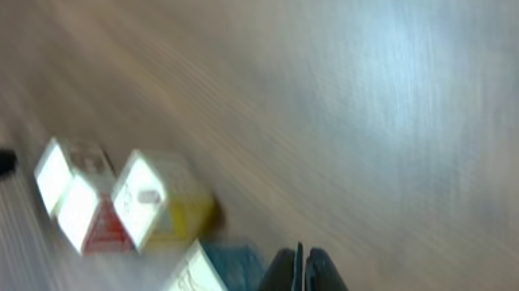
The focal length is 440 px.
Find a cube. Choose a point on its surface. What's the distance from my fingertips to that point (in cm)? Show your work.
Where the fingertips would meet: pixel (302, 269), depth ≈ 9.5 cm
Cube: pixel (165, 204), depth ≈ 18.9 cm
Ahead = object depth - fingertip depth = 18.9 - 9.5 = 9.4 cm
Right of the fingertips ≈ -6.0 cm
Down from the fingertips ≈ 0.6 cm
Straight-line distance = √(ahead² + right² + down²) = √(9.4² + (-6.0)² + 0.6²) = 11.2 cm
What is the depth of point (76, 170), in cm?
24.0
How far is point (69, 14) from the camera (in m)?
0.338
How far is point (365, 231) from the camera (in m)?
0.162
